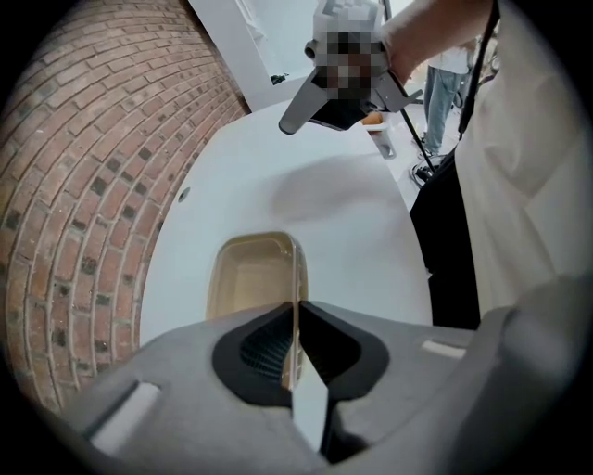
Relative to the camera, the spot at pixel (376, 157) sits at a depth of 220 millimetres.
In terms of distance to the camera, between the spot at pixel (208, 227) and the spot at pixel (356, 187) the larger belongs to the spot at pixel (208, 227).
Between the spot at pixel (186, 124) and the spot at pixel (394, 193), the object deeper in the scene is the spot at pixel (186, 124).
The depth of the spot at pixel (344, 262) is 165 millimetres.
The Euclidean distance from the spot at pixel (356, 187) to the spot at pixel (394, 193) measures 59 millimetres.
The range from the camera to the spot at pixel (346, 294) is 149 millimetres.
